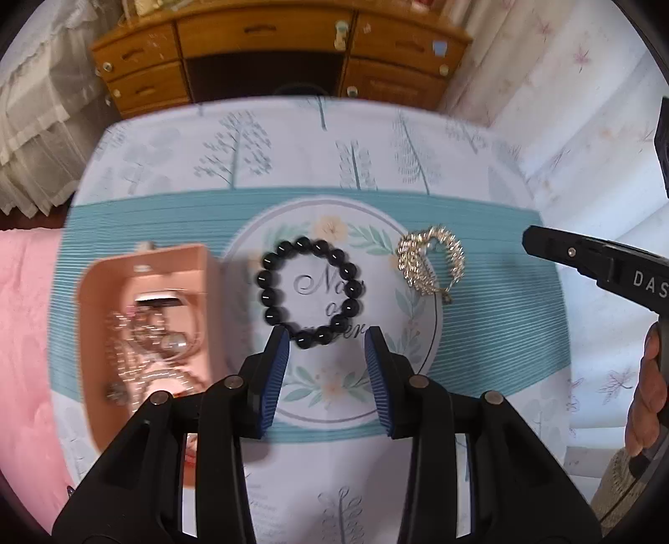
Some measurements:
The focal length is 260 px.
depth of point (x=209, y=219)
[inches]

It's about 9.5 in away.

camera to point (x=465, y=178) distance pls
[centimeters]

It's 31.9 cm away.

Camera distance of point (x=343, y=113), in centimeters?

It's roughly 32.3 cm from the lens.

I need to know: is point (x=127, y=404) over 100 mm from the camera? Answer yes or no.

yes

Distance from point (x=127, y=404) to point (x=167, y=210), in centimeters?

roughly 21.0 cm

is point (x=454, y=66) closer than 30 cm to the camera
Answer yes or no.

no

